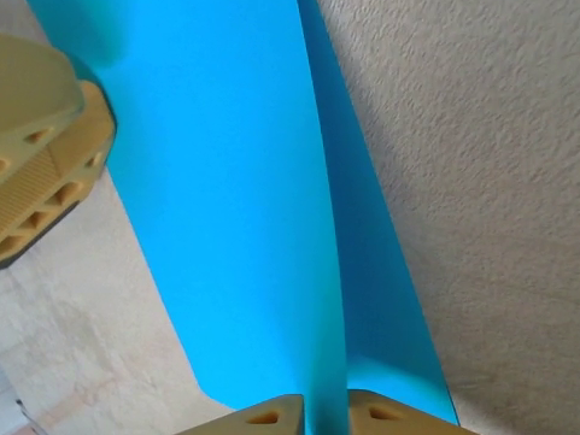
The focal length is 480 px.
Taking depth into account, the spot at pixel (x=98, y=136) and the spot at pixel (x=469, y=250) are four inches apart.
Measured from the camera, the spot at pixel (x=296, y=334) is five inches away.
The vector from the spot at pixel (x=208, y=213) to the spot at pixel (x=449, y=113) has a length of three inches.
Comparing the spot at pixel (x=449, y=113) with the spot at pixel (x=98, y=136), the object at greater depth is the spot at pixel (x=98, y=136).
The distance from the camera to the spot at pixel (x=469, y=250) comes out to three inches.
The additional distance from the camera to the spot at pixel (x=324, y=306), beyond the spot at pixel (x=346, y=28), is one inch.
Taking depth into account, the spot at pixel (x=346, y=28) and the spot at pixel (x=296, y=334) are three inches apart.
The distance from the camera to the spot at pixel (x=208, y=213) is five inches.
